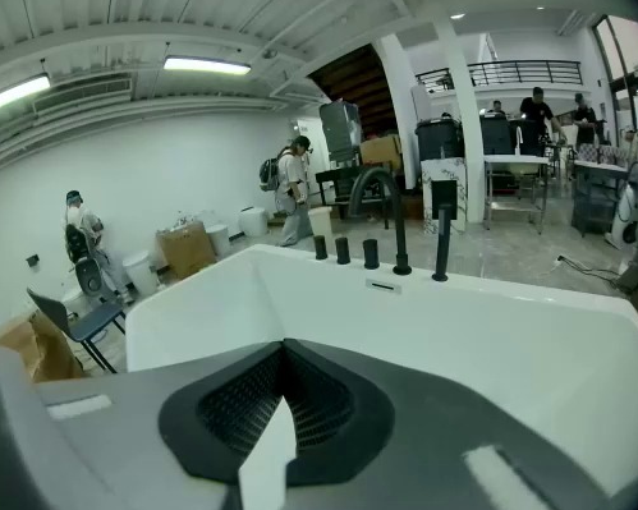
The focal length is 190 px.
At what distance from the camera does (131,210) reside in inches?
81.56

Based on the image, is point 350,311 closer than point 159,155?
Yes

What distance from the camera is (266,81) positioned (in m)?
2.754

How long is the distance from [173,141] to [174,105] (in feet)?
1.965

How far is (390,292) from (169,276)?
9.937 ft

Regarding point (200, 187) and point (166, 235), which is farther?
point (200, 187)

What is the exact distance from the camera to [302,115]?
4514 millimetres

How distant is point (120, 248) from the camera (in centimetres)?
200.0

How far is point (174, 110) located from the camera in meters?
2.226

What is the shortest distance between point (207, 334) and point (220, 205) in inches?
122.45

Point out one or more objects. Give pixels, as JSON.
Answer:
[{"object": "bathtub", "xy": [515, 332]}]

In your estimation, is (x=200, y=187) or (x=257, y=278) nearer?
(x=257, y=278)

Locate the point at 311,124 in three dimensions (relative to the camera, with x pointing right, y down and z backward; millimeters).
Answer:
(-103, -3583, -4788)

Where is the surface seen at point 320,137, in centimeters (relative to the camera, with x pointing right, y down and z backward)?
(12.7, -334.6, -509.3)

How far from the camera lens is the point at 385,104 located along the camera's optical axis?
11.272 feet

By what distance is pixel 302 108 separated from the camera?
14.449 ft

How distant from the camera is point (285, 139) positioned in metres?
4.236

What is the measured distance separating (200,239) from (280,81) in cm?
329.6
